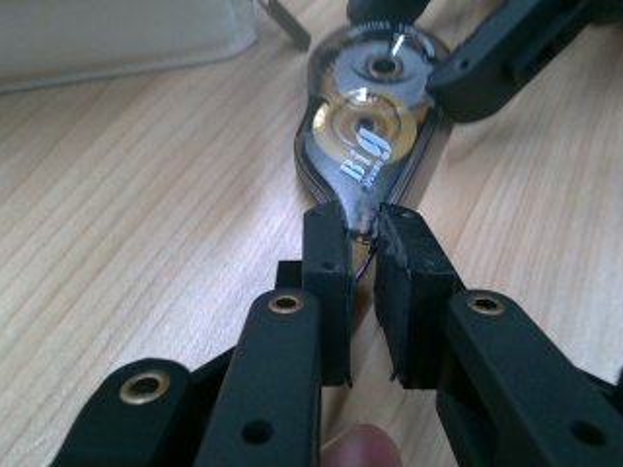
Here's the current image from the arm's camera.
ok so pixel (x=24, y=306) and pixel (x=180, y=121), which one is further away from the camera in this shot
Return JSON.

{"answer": "pixel (x=180, y=121)"}

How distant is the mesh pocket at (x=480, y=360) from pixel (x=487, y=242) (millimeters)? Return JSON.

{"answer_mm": null}

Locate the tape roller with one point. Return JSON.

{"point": [372, 127]}

